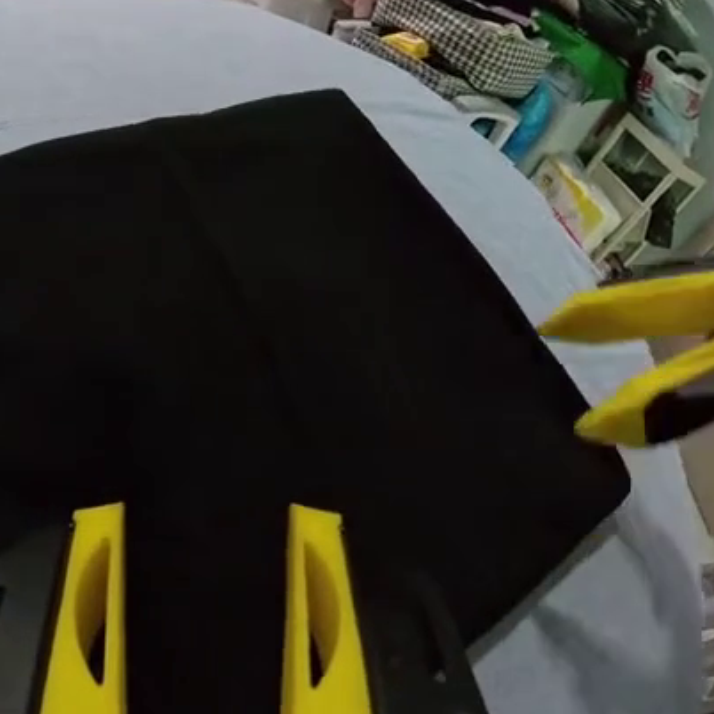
[request] So how far away from us is the point at [459, 141] in this picture, in millimetres?
[reply] roughly 533 mm
[request] I need to know which of the point at [380, 221] and the point at [183, 187] is farther from the camera.
[reply] the point at [380, 221]
[request] Compared with the point at [215, 537], is the point at [166, 617] closer to the camera?
[reply] yes
[request] The point at [645, 489] is how far from the camera, in millimetres?
[reply] roughly 316 mm
